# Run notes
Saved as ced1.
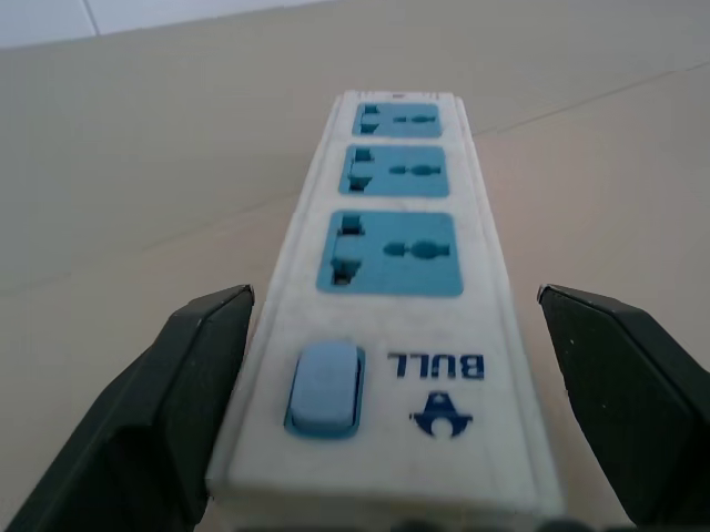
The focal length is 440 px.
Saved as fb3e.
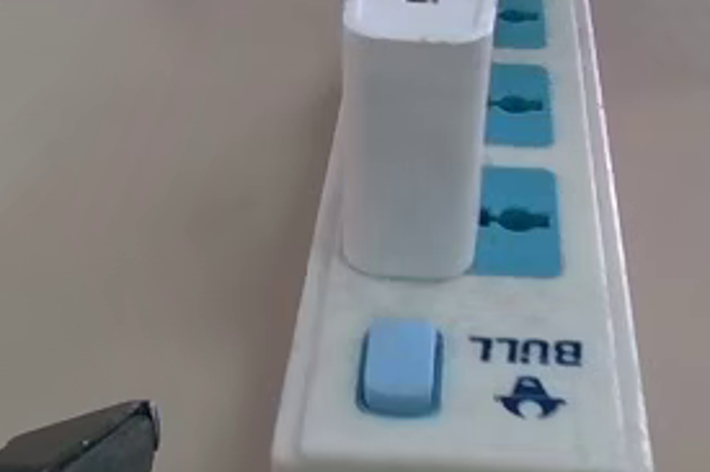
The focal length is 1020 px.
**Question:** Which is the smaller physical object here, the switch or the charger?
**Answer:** the switch

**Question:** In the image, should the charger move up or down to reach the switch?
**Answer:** down

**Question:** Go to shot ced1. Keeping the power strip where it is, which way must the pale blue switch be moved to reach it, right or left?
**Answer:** right

